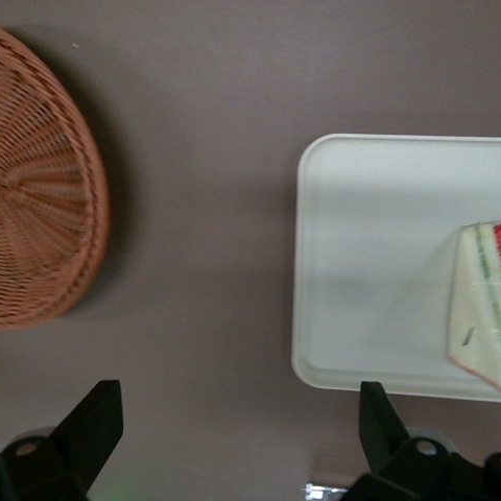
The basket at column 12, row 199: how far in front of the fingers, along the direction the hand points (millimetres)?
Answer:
Projected onto the approach axis, the distance from the fingertips to the basket at column 12, row 199 comes to 258 mm.
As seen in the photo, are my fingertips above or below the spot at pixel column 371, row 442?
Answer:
The fingertips appear above the spot at pixel column 371, row 442 in the photo.
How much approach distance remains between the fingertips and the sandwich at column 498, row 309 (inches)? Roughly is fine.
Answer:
Ignoring sideways offset, the sandwich at column 498, row 309 is ahead of the fingertips along the gripper's axis by 6 in.
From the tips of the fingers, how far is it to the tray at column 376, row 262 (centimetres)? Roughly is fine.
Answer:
The tray at column 376, row 262 is located 26 cm from the end effector's fingertips.
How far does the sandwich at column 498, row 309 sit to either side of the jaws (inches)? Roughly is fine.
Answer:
The lateral offset of the sandwich at column 498, row 309 from the gripper fingertips is 8 in to the right.
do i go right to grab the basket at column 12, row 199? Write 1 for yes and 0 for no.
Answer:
0
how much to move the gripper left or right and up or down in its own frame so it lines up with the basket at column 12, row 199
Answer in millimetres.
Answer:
The in-plane displacement from the gripper axis to the basket at column 12, row 199 amounts to 251 mm to the left and 67 mm up.
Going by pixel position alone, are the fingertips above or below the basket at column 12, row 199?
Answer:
In the photo, the fingertips are below the basket at column 12, row 199.
